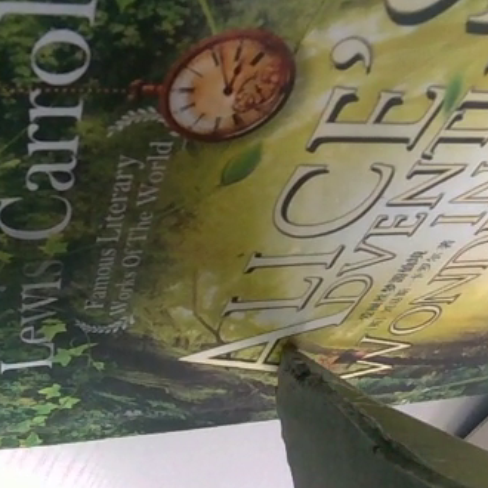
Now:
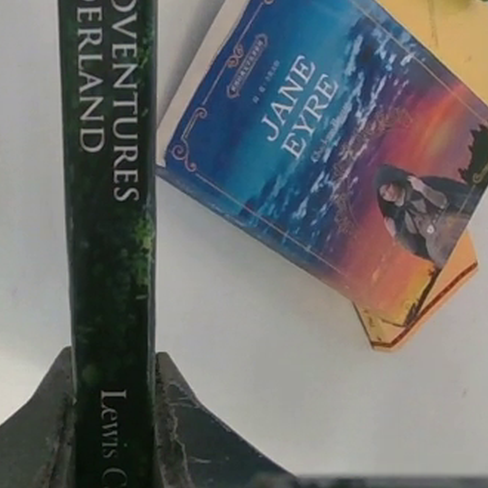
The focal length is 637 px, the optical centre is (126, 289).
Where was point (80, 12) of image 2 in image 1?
moved
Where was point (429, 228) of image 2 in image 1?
out of view
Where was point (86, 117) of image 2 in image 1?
moved
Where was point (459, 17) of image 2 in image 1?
out of view
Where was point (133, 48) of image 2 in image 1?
moved
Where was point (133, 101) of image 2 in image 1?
moved
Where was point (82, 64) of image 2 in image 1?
moved
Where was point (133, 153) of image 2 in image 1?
moved
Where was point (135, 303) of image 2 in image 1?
moved
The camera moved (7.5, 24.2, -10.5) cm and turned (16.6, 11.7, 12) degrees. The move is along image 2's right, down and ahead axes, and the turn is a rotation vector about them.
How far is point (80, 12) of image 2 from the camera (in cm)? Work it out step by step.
Same point in image 1: it moved, so can't triangulate
Depth ≈ 9.3 cm
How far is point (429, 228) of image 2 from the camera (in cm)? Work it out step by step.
Same point in image 1: out of view, so can't triangulate
Depth ≈ 41.0 cm
